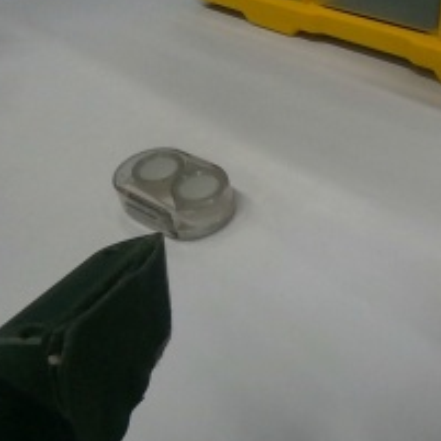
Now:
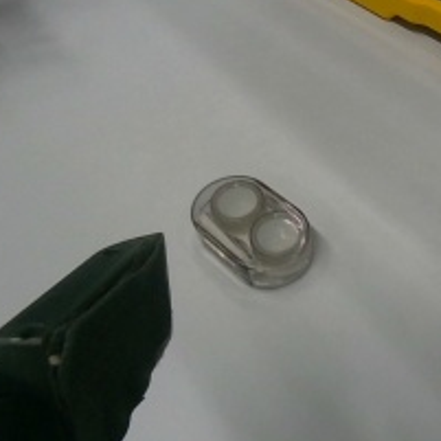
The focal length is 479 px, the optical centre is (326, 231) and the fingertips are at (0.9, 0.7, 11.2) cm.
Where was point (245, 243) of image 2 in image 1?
[168, 200]
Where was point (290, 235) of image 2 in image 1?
[211, 186]
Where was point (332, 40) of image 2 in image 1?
[243, 54]
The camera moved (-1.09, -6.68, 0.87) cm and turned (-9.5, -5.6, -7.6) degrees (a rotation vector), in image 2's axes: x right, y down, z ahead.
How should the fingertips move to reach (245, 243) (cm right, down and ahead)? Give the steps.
In image 1: (168, 200)
Lens distortion: small
With the camera's turn undone = (168, 200) rotated by (9.5, 5.6, 7.6) degrees = (225, 103)
Parallax in y = 103 - 243 = -140 px
Pixels from centre = 103 - 231 = -128 px
Depth = (focal length · move down - pixels from centre · move ahead) / parallax = (479 · (-6.68) - (-128) · 0.87) / (-140) = (-3199.72 - (-111.36)) / (-140) = -3088.36 / (-140) = 22.1 cm
Right of the camera = (x - centre x) · depth / focal length = (245 - 326) · 22.1 / 479 = -3.7 cm
Down from the camera = (y - centre y) · depth / focal length = (243 - 231) · 22.1 / 479 = 0.6 cm
Offset = (right, down, depth) - fingertips = (-3.7, 0.6, 22.1) - (0.9, 0.7, 11.2) = (-4.6, -0.1, 10.9) cm
Would the fingertips close on that exact spot? no
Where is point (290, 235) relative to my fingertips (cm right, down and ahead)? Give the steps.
In image 1: (211, 186)
Lens distortion: small
With the camera's turn undone = (211, 186) rotated by (9.5, 5.6, 7.6) degrees = (269, 93)
Parallax in y = 93 - 235 = -142 px
Pixels from centre = 93 - 231 = -138 px
Depth = (focal length · move down - pixels from centre · move ahead) / parallax = (479 · (-6.68) - (-138) · 0.87) / (-142) = (-3199.72 - (-120.06)) / (-142) = -3079.66 / (-142) = 21.7 cm
Right of the camera = (x - centre x) · depth / focal length = (290 - 326) · 21.7 / 479 = -1.6 cm
Down from the camera = (y - centre y) · depth / focal length = (235 - 231) · 21.7 / 479 = 0.2 cm
Offset = (right, down, depth) - fingertips = (-1.6, 0.2, 21.7) - (0.9, 0.7, 11.2) = (-2.5, -0.5, 10.5) cm
Would the fingertips close on that exact spot? no
